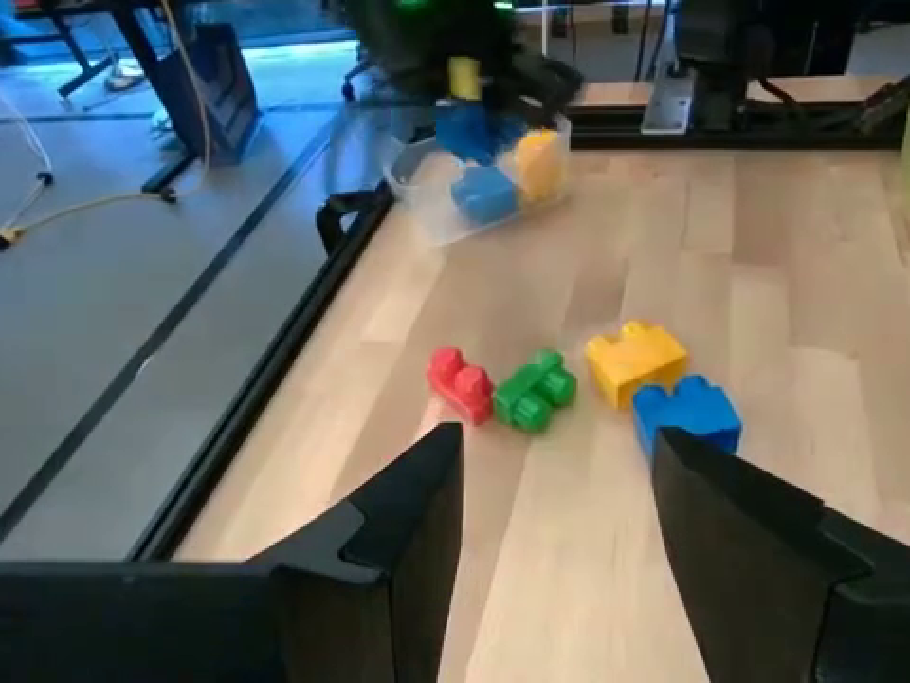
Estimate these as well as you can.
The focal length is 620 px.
Would the left-right distance between the blue brick @ 694,408 and the small green block @ 539,389 start shrinking if the blue brick @ 694,408 rolled toward the left of the picture? yes
In a left-right mirrored copy of the photo, which side of the small green block @ 539,389 is the blue brick @ 694,408 on, left or right? left
Which side edge, right or left, would the yellow block @ 639,357 leave the frame through if it took the shortest horizontal path out? right
